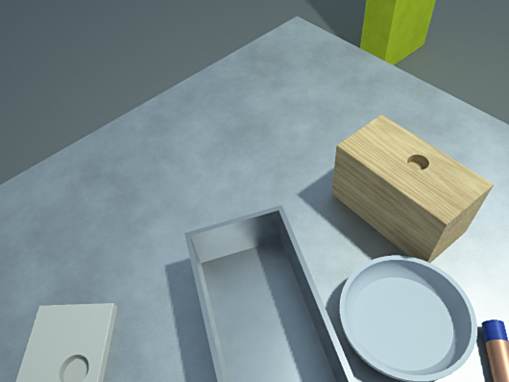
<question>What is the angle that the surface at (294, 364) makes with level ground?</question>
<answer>0°.</answer>
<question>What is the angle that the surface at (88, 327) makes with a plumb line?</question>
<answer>90°.</answer>
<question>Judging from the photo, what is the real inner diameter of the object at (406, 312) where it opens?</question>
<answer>8 cm.</answer>
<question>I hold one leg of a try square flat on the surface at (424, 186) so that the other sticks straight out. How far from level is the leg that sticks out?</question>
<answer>90°.</answer>
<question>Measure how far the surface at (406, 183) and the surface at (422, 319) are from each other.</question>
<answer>10 cm.</answer>
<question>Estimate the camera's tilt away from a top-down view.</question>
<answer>38°.</answer>
